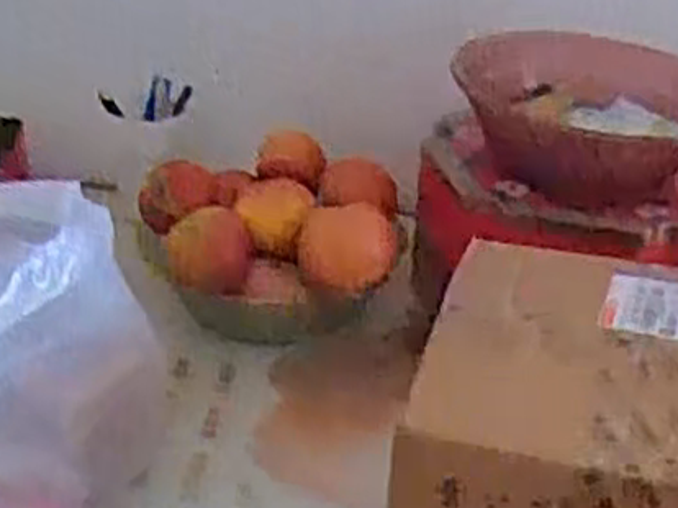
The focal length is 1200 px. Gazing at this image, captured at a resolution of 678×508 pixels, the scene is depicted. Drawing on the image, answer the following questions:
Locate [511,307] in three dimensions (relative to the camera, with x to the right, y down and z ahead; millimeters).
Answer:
(103, 32, 716)

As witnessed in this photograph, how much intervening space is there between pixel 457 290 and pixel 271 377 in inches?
10.74

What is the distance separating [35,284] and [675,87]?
0.708 m

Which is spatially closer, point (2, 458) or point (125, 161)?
point (2, 458)

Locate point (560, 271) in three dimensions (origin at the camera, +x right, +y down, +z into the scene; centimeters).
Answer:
(14.4, 1.1, 77.9)

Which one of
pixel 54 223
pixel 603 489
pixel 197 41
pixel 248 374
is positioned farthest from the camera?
pixel 197 41

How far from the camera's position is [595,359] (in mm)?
676

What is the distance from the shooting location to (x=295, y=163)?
110.0cm

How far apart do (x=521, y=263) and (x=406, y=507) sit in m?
0.210

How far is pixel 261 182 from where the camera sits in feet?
3.599

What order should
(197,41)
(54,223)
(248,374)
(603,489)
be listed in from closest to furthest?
(603,489) → (54,223) → (248,374) → (197,41)

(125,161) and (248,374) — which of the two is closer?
(248,374)

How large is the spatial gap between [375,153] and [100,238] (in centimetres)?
63.0

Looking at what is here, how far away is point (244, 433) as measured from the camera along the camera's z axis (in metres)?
0.891

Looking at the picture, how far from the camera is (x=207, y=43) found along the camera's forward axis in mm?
1178

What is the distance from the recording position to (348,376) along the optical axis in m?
0.969

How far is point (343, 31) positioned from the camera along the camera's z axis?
3.793 ft

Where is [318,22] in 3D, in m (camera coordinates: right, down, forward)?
(-0.019, -0.213, 1.135)

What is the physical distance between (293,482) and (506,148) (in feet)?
1.038

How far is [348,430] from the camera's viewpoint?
0.924m

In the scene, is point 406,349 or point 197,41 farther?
point 197,41

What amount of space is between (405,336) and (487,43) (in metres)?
0.292

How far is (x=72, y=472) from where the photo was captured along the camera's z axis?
77.6 cm
